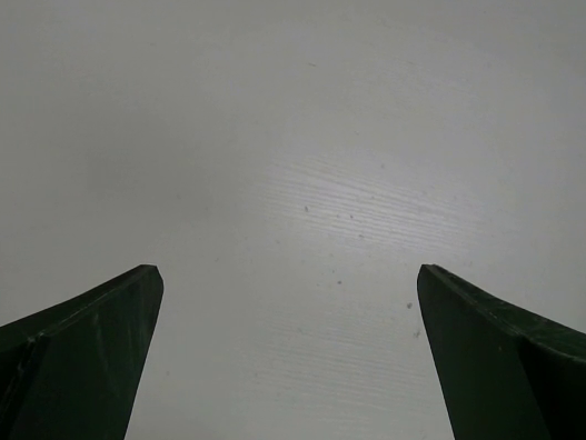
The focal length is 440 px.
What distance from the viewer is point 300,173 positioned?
0.41 meters

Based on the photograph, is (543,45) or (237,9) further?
(543,45)

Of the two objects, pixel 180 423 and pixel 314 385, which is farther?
pixel 314 385

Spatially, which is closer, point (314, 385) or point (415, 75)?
point (314, 385)

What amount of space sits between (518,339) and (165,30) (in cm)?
41.7

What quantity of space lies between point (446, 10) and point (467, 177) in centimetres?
19.3

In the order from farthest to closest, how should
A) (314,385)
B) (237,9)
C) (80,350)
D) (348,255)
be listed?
(237,9) > (348,255) > (314,385) > (80,350)

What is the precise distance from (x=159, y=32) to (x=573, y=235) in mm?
465

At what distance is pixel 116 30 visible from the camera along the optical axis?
1.313 feet

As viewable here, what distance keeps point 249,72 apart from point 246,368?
0.27 meters

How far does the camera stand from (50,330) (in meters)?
0.09

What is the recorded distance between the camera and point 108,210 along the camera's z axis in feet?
1.20

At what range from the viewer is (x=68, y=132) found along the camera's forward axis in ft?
1.23

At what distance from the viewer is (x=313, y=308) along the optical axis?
1.256 feet

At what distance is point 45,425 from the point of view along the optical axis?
8.5cm

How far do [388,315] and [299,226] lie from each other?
11.5 cm

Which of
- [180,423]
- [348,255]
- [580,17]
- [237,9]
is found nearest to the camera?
[180,423]

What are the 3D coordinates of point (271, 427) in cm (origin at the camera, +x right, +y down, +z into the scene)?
(-1.7, 17.2, 35.6)

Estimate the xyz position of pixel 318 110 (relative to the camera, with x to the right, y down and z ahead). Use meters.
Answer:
(0.025, -0.106, 0.423)

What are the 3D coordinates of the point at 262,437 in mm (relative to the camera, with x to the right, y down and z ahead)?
(-25, 178, 354)

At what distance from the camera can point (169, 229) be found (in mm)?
373

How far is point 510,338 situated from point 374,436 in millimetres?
331

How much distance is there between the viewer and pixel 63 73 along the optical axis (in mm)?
383
